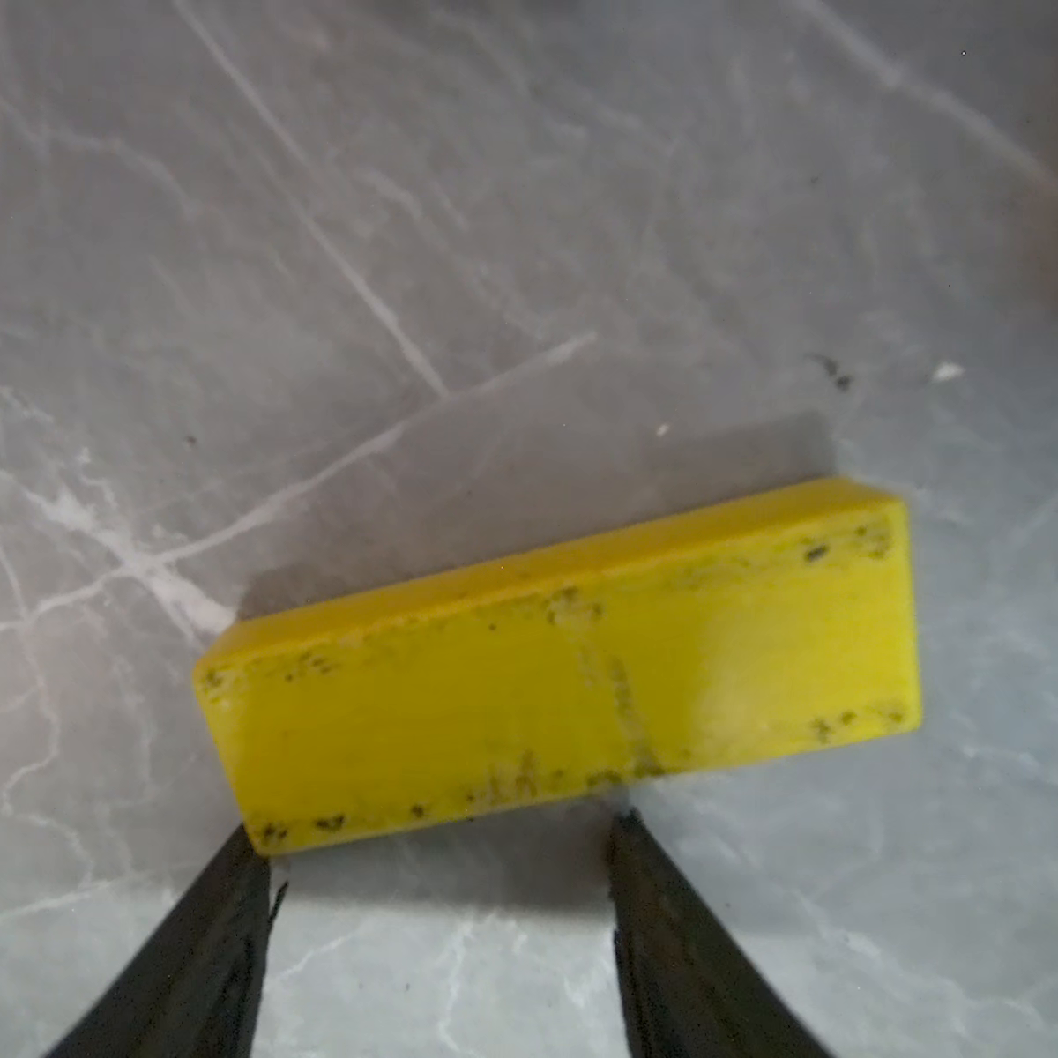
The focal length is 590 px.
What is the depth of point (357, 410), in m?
0.084
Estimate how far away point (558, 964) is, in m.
0.105
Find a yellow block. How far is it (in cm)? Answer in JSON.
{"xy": [708, 637], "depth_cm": 7.2}
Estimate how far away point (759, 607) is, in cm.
7.1
